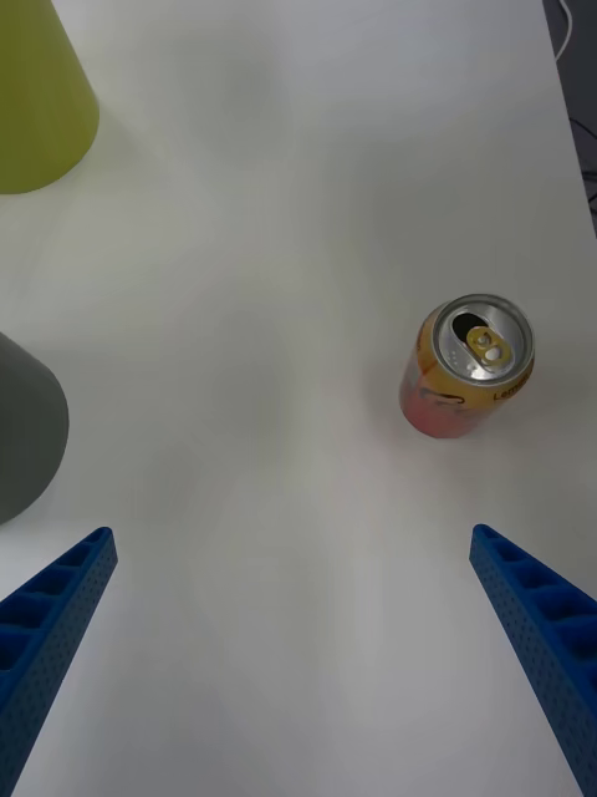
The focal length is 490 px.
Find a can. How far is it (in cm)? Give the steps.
Pixel: (467, 370)
Opposite edges: (426, 319), (497, 406)
Apparent size = sqrt((497 - 426)^2 + (406 - 319)^2) = 112 px
Real size: about 6.3 cm
Distance = focal length * real size / apparent size = 490 * 6.3 / 112 = 27.6 cm
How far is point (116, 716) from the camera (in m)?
0.342
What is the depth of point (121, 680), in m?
0.348
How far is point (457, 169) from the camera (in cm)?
43.4
